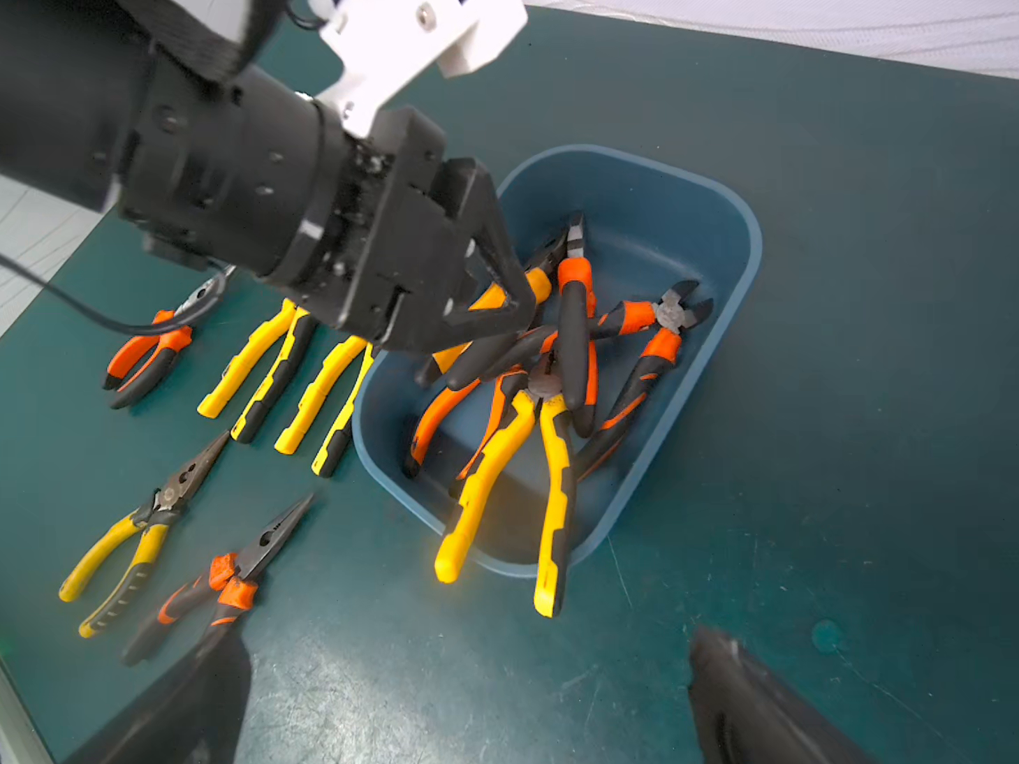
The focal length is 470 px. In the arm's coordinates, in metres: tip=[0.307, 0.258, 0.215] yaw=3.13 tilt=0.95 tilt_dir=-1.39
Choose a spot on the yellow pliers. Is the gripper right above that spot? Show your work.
Yellow pliers: at (155, 517)
Spot straight below the gripper: (544, 656)
Offset right in the picture ~ -0.289 m
Offset up in the picture ~ 0.084 m
Picture right, in the arm's axes = (cos(yaw), sin(yaw)) = (cos(3.13), sin(3.13)) = (-1.000, 0.012)
Picture up, in the arm's axes = (-sin(yaw), cos(yaw)) = (-0.012, -1.000)
Move = offset right * picture right + offset up * picture up = -0.289 * (-1.000, 0.012) + 0.084 * (-0.012, -1.000) = (0.288, -0.087) m
New position = tip + move = (0.307, 0.258) + (0.288, -0.087) = (0.595, 0.171) m
Distance to move = sqrt(0.288**2 + (-0.087)**2) = 0.301 m
Lined up (within 0.02 m)? 0.301 >= 0.02, so no
